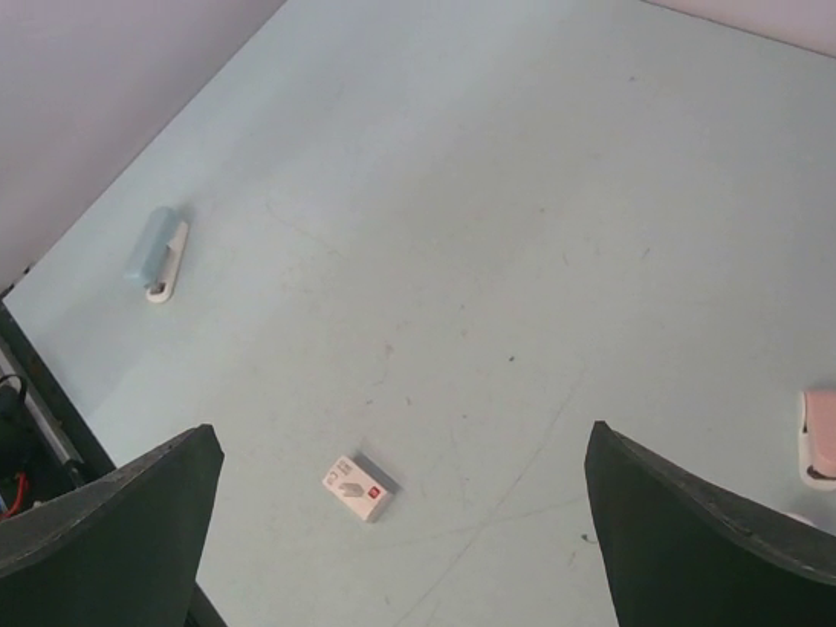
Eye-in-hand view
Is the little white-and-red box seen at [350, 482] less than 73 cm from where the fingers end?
Yes
